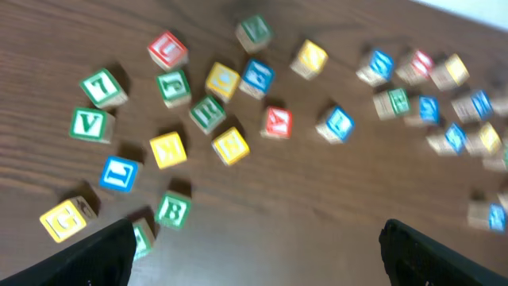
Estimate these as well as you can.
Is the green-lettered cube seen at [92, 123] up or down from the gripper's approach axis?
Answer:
down
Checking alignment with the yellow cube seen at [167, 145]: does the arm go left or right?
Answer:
left
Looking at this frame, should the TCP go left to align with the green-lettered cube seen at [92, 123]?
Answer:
Yes
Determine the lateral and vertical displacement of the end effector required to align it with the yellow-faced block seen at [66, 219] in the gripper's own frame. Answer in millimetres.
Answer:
181 to the left and 101 down
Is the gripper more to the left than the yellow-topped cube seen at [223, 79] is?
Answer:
No
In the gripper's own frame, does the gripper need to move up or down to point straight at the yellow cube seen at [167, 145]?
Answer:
down
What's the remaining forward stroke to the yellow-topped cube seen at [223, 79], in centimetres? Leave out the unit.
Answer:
22.2
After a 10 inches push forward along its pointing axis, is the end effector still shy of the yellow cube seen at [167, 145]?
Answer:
No
